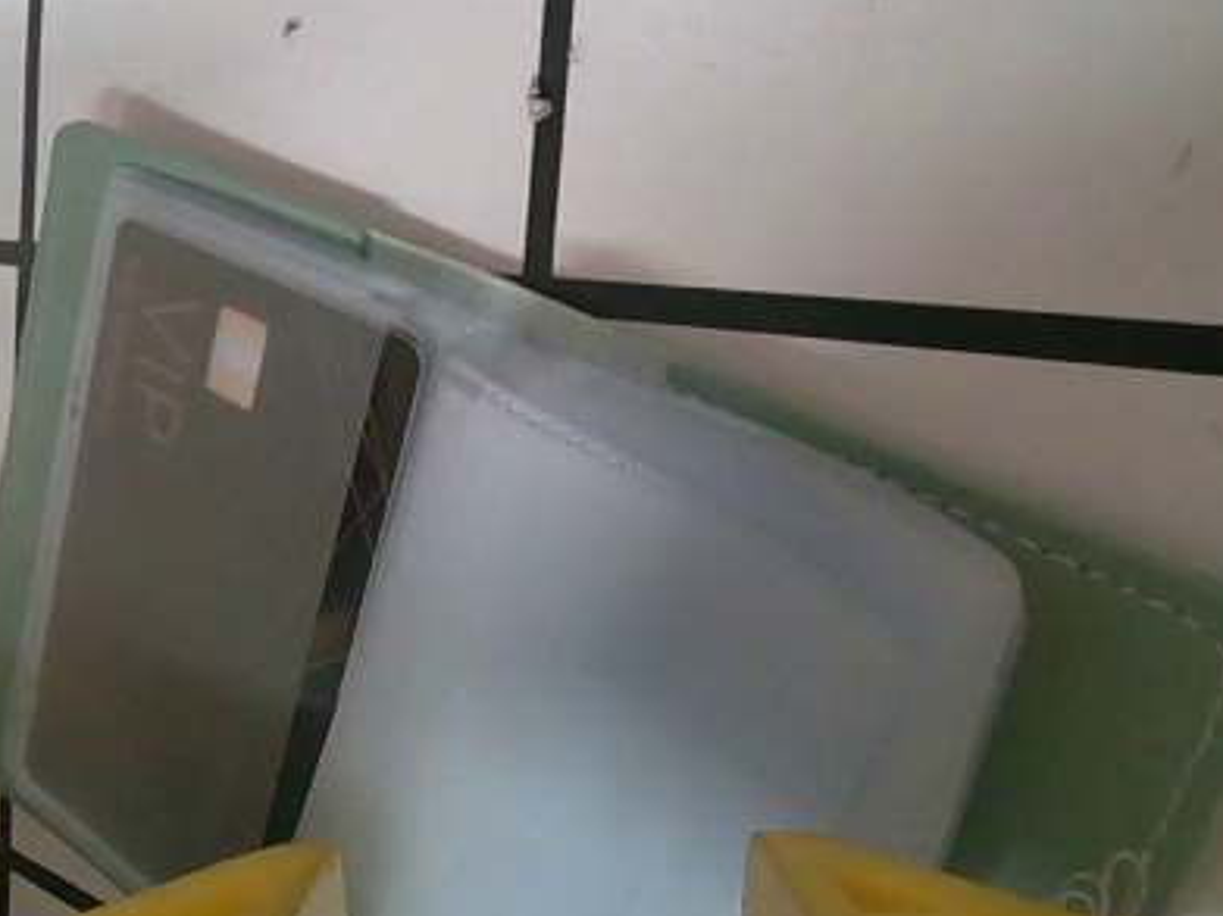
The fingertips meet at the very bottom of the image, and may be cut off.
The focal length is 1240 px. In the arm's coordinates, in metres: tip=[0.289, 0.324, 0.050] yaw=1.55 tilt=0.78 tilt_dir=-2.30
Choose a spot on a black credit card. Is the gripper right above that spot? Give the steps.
Black credit card: at (248, 407)
Spot straight below the gripper: (748, 806)
Offset right in the picture ≈ -0.070 m
Offset up in the picture ≈ 0.042 m
Picture right, in the arm's axes = (cos(yaw), sin(yaw)) = (cos(1.55), sin(1.55)) = (0.021, 1.000)
Picture up, in the arm's axes = (-sin(yaw), cos(yaw)) = (-1.000, 0.021)
Move = offset right * picture right + offset up * picture up = -0.070 * (0.021, 1.000) + 0.042 * (-1.000, 0.021) = (-0.043, -0.069) m
New position = tip + move = (0.289, 0.324) + (-0.043, -0.069) = (0.246, 0.255) m
Distance to move = sqrt((-0.043)^2 + (-0.069)^2) = 0.081 m
Lined up (within 0.02 m)? 0.081 >= 0.02, so no
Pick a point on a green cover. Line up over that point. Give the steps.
Green cover: at (1146, 679)
Spot straight below the gripper: (748, 806)
Offset right in the picture ≈ 0.035 m
Offset up in the picture ≈ 0.015 m
Picture right, in the arm's axes = (cos(yaw), sin(yaw)) = (cos(1.55), sin(1.55)) = (0.021, 1.000)
Picture up, in the arm's axes = (-sin(yaw), cos(yaw)) = (-1.000, 0.021)
Move = offset right * picture right + offset up * picture up = 0.035 * (0.021, 1.000) + 0.015 * (-1.000, 0.021) = (-0.014, 0.035) m
New position = tip + move = (0.289, 0.324) + (-0.014, 0.035) = (0.275, 0.359) m
Distance to move = sqrt((-0.014)^2 + 0.035^2) = 0.038 m
Lined up to begin with (within 0.02 m)? 0.038 >= 0.02, so no
